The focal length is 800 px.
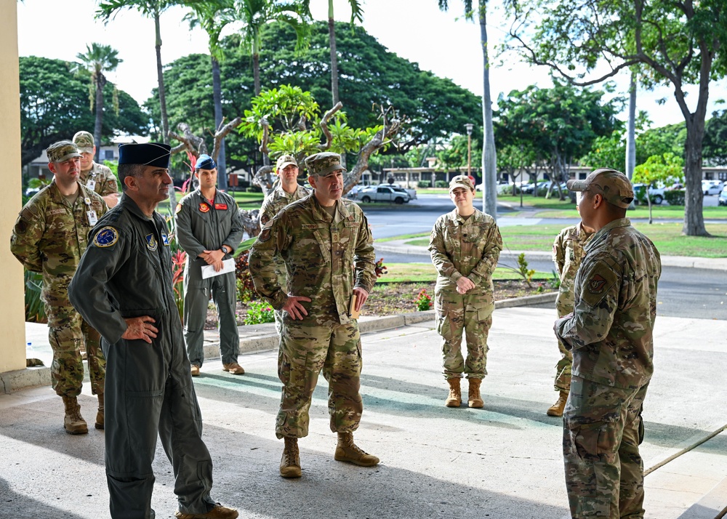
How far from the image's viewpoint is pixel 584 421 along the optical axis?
12.6 ft

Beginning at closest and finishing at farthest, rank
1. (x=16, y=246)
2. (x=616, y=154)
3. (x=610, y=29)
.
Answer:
(x=16, y=246)
(x=610, y=29)
(x=616, y=154)

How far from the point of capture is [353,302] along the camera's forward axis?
5438 mm

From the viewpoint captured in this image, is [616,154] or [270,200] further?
[616,154]

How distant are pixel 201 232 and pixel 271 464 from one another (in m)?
3.36

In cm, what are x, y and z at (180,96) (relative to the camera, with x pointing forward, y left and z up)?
(4719, 1085, 968)

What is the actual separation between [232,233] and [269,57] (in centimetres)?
3894

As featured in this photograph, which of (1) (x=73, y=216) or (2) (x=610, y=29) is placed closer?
(1) (x=73, y=216)

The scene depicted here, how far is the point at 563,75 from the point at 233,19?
1091 cm

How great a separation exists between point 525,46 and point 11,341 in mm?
21818

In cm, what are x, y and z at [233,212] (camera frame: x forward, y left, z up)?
(852, 139, 50)

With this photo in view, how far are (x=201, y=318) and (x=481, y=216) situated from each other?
309 centimetres

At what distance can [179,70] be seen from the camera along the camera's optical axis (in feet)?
167

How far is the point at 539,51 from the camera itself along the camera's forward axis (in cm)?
2594

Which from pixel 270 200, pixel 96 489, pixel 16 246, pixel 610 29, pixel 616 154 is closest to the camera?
pixel 96 489

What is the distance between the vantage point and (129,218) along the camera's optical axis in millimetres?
4188

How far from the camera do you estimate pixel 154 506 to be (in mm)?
4754

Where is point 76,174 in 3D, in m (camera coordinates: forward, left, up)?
(6.34, 2.28, 0.68)

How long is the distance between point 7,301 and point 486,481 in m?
4.92

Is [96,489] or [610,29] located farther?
[610,29]

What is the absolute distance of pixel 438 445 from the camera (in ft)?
19.7

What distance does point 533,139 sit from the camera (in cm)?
5688

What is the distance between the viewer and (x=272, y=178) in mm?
18422
